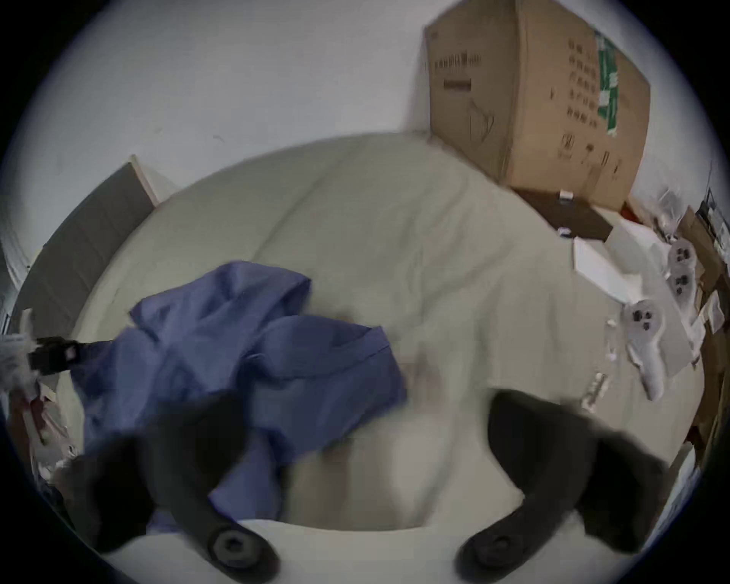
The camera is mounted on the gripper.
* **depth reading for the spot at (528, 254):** 22.8 cm
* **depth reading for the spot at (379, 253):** 25.1 cm
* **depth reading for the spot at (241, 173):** 63.4 cm
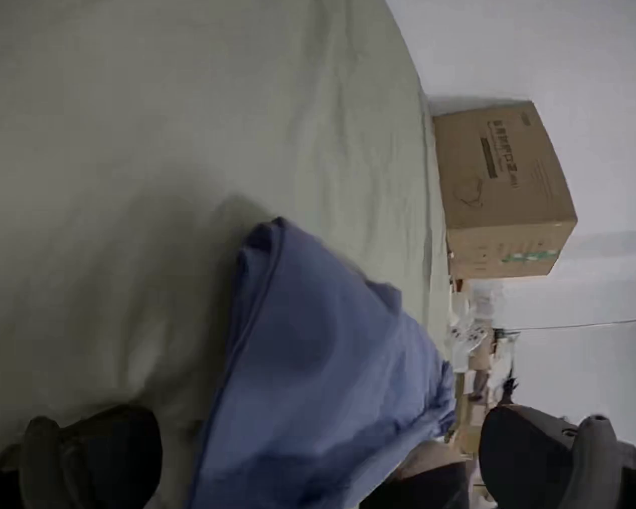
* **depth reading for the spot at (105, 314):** 6.1 cm
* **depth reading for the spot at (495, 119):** 99.2 cm
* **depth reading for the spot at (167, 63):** 8.0 cm
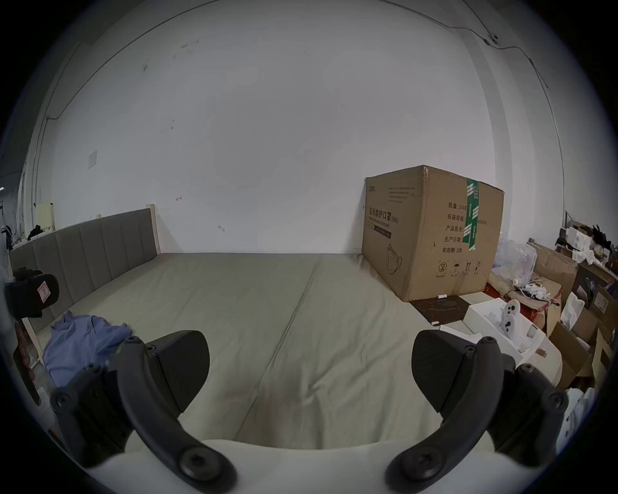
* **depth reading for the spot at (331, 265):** 97.5 cm
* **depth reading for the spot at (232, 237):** 113.7 cm
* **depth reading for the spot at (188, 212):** 107.3 cm
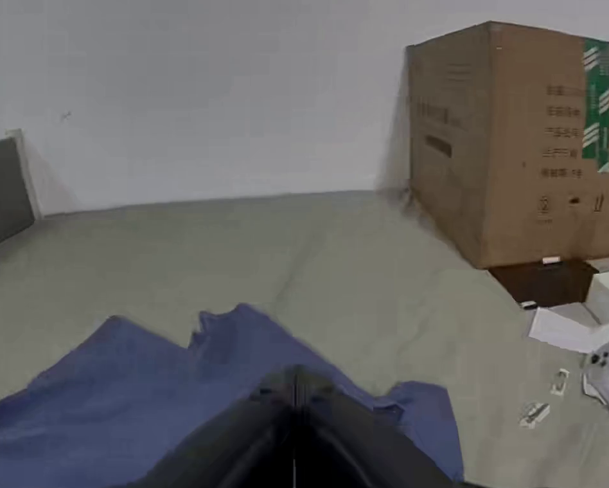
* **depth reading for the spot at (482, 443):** 35.4 cm
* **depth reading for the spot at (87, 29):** 101.3 cm
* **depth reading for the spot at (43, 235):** 105.4 cm
